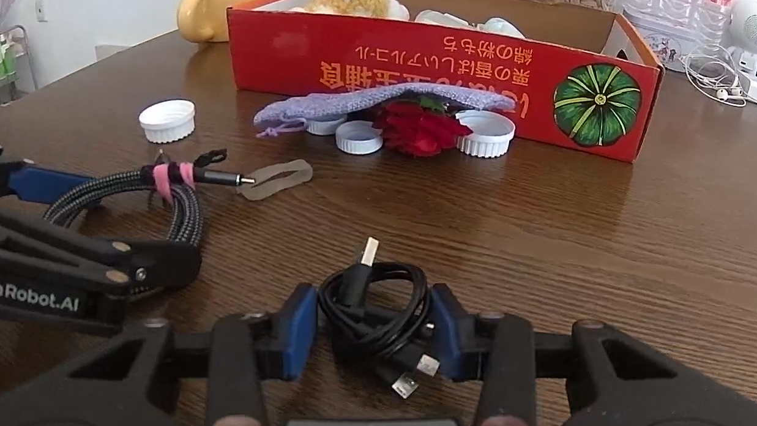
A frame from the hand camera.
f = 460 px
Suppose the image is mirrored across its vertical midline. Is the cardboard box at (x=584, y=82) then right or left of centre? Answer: left
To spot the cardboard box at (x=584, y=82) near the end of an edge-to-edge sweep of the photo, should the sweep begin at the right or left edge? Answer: left
